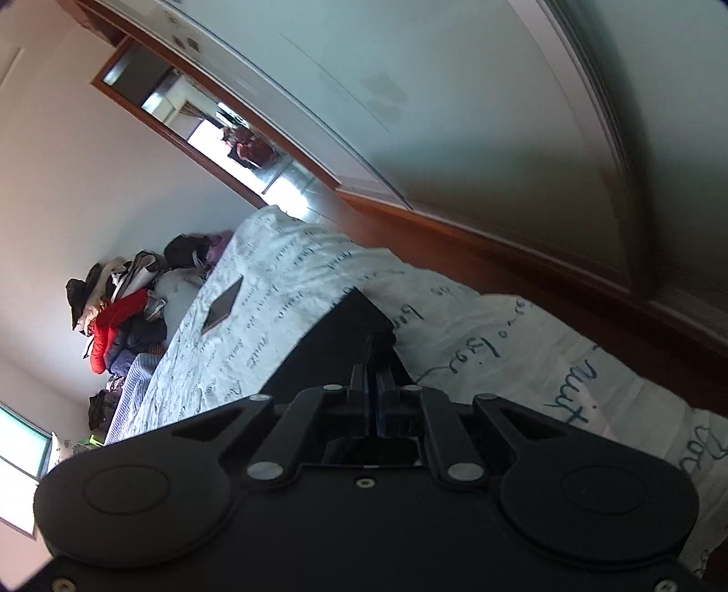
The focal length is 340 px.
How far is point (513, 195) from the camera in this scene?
517 mm

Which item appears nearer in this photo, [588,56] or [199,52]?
[588,56]

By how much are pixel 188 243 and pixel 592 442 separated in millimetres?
2718

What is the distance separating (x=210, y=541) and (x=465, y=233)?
896 millimetres

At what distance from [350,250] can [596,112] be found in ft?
0.93

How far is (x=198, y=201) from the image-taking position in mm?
2352

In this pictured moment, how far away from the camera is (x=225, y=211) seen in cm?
248.6

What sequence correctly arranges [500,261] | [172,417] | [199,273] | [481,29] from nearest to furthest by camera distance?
[481,29] → [172,417] → [500,261] → [199,273]

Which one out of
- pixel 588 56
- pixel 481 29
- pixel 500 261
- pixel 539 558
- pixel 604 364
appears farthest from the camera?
pixel 500 261

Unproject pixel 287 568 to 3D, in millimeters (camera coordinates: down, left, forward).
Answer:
(38, 11, 35)

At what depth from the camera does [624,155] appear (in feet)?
0.78

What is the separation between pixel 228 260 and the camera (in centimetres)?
69.5

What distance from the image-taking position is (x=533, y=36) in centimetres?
19.7

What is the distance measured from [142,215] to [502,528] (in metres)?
2.86

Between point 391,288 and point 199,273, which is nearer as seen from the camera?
point 391,288

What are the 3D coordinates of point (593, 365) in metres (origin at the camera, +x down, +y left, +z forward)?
(0.034, -0.108, 0.134)

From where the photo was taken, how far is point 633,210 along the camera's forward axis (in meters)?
0.29

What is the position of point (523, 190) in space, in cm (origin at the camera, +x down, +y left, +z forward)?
(-16.6, -24.6, 47.8)

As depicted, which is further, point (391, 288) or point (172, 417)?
point (172, 417)

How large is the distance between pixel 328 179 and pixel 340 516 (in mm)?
1731

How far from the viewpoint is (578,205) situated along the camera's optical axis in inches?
15.37

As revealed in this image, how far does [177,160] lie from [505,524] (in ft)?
9.22

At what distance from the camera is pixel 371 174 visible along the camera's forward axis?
99.1 centimetres
